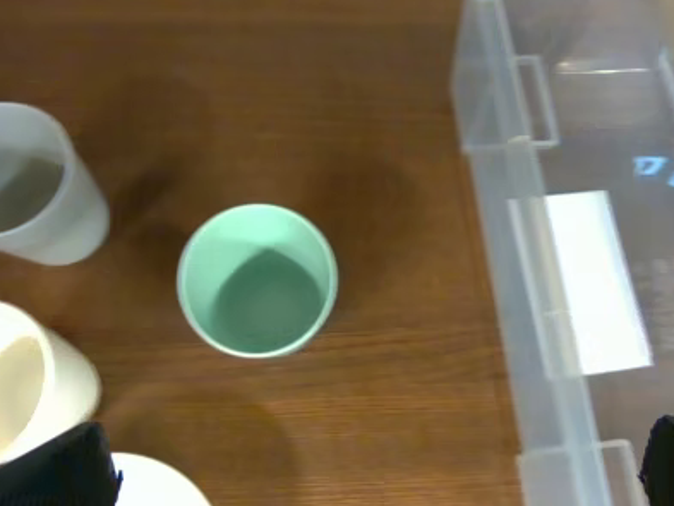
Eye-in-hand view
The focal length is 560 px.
Is point (352, 242) nearer than 20 in to the camera or not? Answer yes or no. Yes.
Is point (549, 194) nearer than 9 in to the camera or not? Answer yes or no. No.
Is point (153, 486) nearer than 20 in to the camera or not? Answer yes or no. Yes.
Is point (625, 201) nearer than 30 in to the camera or not? Answer yes or no. Yes.
Is point (654, 318) nearer than 10 in to the camera or not? Answer yes or no. No.
Is point (472, 371) nearer than 26 in to the camera or not? Answer yes or no. Yes.
Please give distance of point (625, 201) from point (352, 242). [inches] A rough figure will do. Around 8 in.
Not the pixel distance, the real one: how far is point (472, 371) from point (654, 318)? [inches] A rough figure will do. Around 5 in.
